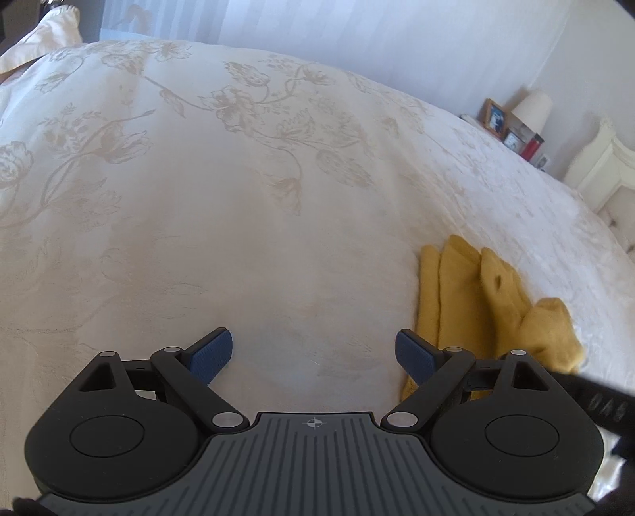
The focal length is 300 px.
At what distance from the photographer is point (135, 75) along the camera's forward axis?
22.1 cm

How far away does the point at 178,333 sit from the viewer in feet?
0.448

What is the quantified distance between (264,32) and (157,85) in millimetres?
867

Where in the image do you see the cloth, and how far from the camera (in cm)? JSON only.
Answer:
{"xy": [476, 302], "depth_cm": 23.1}

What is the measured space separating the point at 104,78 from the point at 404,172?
35.7 centimetres

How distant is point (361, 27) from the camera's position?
2.822ft

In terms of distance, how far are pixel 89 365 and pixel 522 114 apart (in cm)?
178.1

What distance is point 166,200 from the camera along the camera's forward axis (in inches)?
7.16

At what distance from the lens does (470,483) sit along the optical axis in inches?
1.53

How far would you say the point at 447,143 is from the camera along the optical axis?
0.461 m

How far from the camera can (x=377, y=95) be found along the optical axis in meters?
0.406

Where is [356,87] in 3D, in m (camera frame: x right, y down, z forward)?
(0.062, -0.273, 0.387)

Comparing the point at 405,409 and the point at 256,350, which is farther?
the point at 256,350

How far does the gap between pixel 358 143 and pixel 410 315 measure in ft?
0.700

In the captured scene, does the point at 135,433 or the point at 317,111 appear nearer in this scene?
the point at 135,433

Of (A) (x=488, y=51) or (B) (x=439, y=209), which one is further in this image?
(A) (x=488, y=51)

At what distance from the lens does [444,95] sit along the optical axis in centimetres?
119.1

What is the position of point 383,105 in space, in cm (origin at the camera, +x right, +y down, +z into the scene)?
(10.6, -25.2, 40.3)
